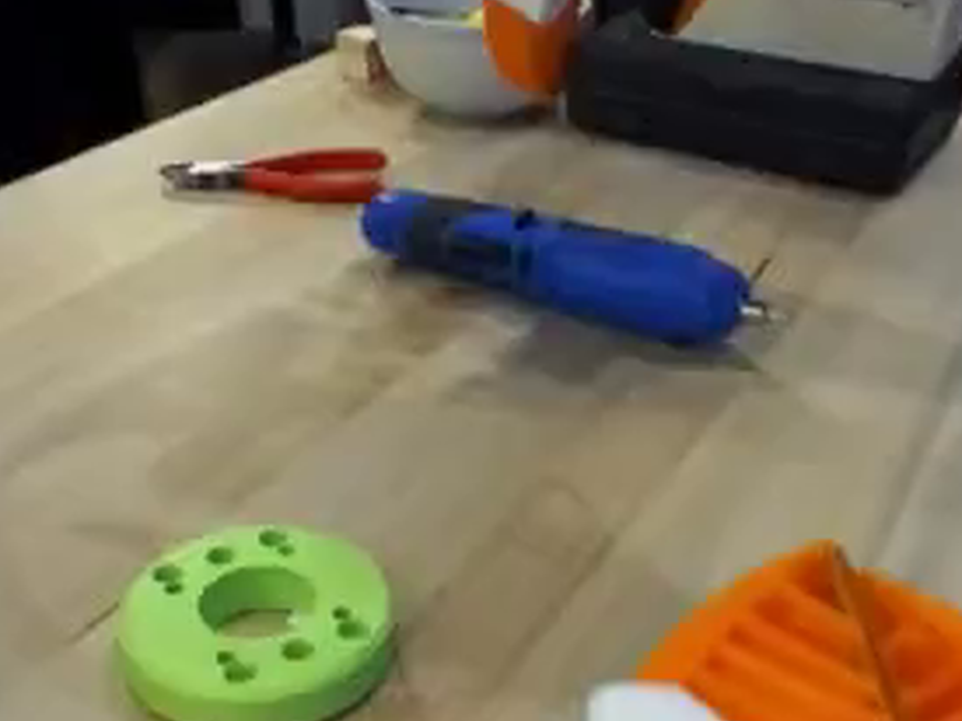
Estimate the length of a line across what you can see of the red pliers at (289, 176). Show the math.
Physical size: about 12.5 cm
Endpoints: (166, 176), (379, 176)
Apparent size = 379 - 166 = 213 px
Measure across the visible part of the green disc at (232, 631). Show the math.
Physical size: about 8.5 cm
Endpoints: (117, 631), (390, 631)
Apparent size = 390 - 117 = 273 px
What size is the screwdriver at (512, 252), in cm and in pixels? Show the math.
Physical size: about 21.1 cm
Endpoints: (366, 216), (766, 316)
Apparent size = sqrt((766 - 366)^2 + (316 - 216)^2) = 412 px
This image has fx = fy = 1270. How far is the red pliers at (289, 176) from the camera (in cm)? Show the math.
Distance = focal length * physical size / apparent size = 1270 * 12.5 / 213 = 74.5 cm
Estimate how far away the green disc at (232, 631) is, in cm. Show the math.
Distance = focal length * physical size / apparent size = 1270 * 8.5 / 273 = 39.5 cm
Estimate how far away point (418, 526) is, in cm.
48.4
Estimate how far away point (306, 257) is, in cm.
67.9
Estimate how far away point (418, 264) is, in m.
0.672
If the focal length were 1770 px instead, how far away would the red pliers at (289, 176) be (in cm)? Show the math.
Distance = focal length * physical size / apparent size = 1770 * 12.5 / 213 = 103.9 cm
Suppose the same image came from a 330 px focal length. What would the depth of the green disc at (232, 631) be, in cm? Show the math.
Distance = focal length * physical size / apparent size = 330 * 8.5 / 273 = 10.3 cm
